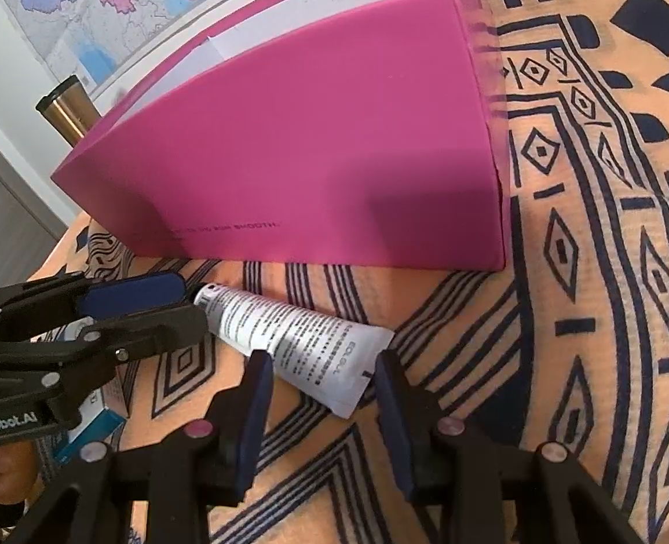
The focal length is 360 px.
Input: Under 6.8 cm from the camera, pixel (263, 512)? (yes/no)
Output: no
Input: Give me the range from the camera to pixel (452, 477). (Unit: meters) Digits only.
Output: 0.063
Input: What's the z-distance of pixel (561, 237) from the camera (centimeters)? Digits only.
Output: 12.3
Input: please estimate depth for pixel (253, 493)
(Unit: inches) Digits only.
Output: 4.5
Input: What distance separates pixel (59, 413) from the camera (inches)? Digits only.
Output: 3.2
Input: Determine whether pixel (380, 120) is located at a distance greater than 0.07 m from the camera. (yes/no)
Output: yes
